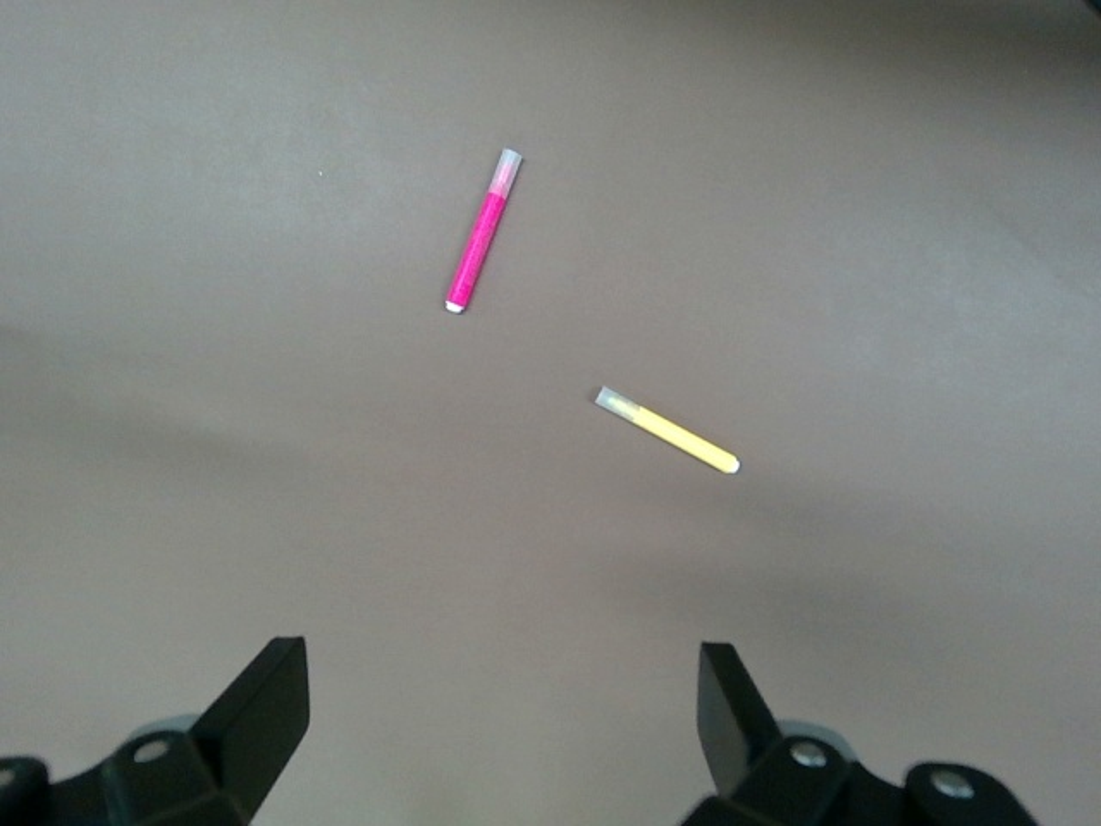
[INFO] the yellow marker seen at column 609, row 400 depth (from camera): 0.56 m
